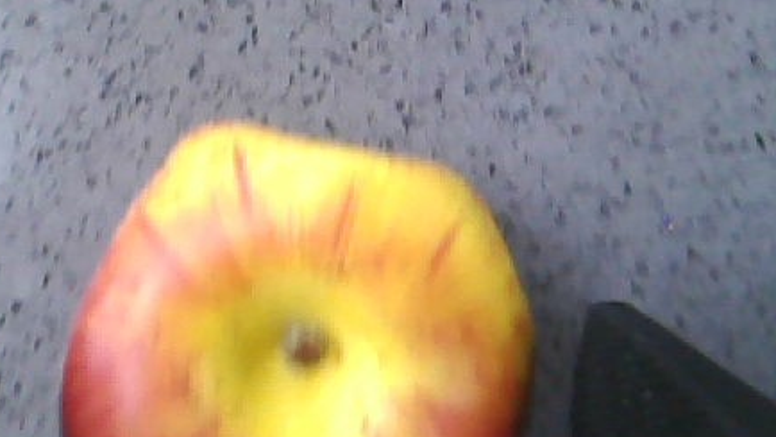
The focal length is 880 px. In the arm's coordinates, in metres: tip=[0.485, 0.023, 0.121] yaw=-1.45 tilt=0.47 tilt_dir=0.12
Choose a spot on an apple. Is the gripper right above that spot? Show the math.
Apple: pixel (297, 366)
Spot straight below the gripper: (289, 356)
Offset right in the image ≈ 0.001 m
Offset up in the image ≈ -0.001 m
Image right, in the arm's axes = (cos(yaw), sin(yaw)) = (cos(-1.45), sin(-1.45)) = (0.121, -0.993)
Image up, in the arm's axes = (-sin(yaw), cos(yaw)) = (0.993, 0.121)
Move = offset right × image right + offset up × image up = 0.001 × (0.121, -0.993) + (-0.001) × (0.993, 0.121) = (-0.001, -0.001) m
Target = tip + move = (0.485, 0.023) + (-0.001, -0.001) = (0.484, 0.022) m
Distance to move = √((-0.001)² + (-0.001)²) = 0.001 m
Lined up (within 0.02 m)? 0.001 < 0.02, so yes
